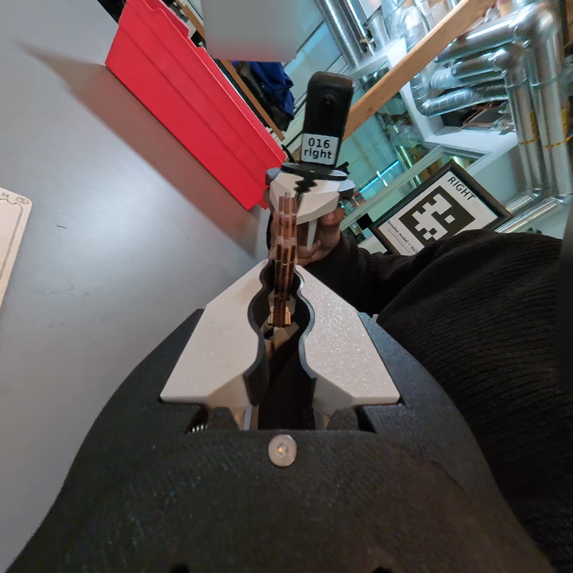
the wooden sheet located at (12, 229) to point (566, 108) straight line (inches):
123.6
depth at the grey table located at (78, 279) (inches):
5.4
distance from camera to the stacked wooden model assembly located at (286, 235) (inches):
4.5
